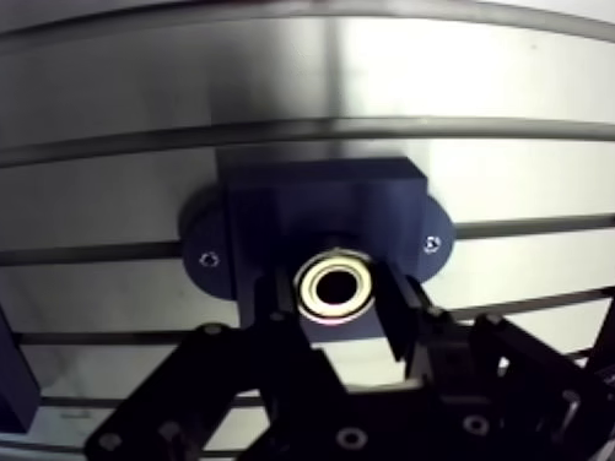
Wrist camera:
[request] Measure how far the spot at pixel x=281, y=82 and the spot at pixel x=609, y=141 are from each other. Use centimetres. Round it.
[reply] 17 cm.
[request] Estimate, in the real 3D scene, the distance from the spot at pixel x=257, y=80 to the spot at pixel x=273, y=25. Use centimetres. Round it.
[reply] 2 cm.
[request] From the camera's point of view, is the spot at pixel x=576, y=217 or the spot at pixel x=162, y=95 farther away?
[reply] The spot at pixel x=576, y=217.
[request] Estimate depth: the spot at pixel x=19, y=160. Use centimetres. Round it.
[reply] 18 cm.
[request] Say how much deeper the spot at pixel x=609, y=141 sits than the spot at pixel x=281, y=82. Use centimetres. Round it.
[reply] 3 cm.
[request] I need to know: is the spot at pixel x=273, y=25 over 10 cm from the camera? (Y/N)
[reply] Y.
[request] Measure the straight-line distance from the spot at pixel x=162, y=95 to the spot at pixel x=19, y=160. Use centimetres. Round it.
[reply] 7 cm.
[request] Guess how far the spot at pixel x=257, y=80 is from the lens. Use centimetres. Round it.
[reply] 17 cm.
